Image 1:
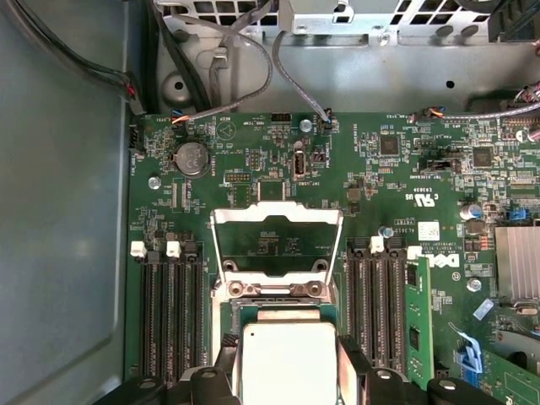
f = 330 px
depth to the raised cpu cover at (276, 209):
0.152 m.
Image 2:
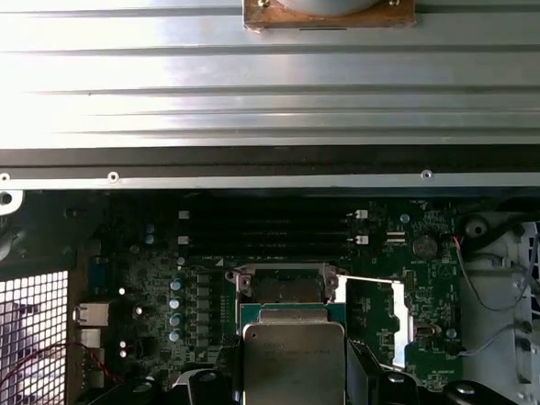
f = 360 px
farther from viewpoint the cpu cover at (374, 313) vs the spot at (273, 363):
The cpu cover at (374, 313).
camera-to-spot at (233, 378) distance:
0.118 m.
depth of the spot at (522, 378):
0.304 m.
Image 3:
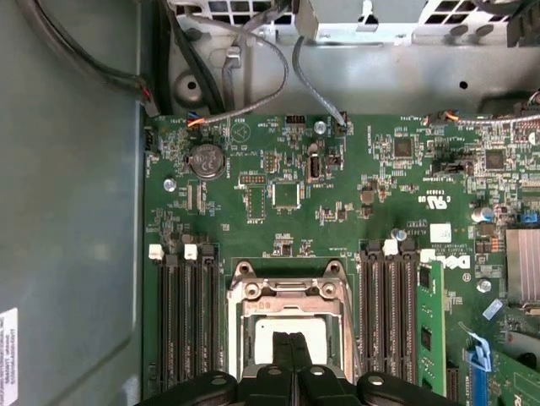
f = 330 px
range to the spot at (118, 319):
0.179 m.
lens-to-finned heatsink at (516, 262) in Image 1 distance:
0.190 m.
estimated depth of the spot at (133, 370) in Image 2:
0.294 m.
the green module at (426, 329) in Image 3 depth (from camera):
0.188 m.
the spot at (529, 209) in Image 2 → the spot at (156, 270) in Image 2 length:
0.326 m.
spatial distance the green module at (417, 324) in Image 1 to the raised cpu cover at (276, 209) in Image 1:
0.103 m.
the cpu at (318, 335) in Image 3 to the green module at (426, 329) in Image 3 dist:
0.061 m.
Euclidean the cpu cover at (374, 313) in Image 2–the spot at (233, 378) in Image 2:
0.206 m.
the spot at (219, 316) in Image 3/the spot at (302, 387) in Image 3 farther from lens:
The spot at (219, 316) in Image 3.
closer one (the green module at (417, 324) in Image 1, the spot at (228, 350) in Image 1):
The spot at (228, 350) in Image 1.
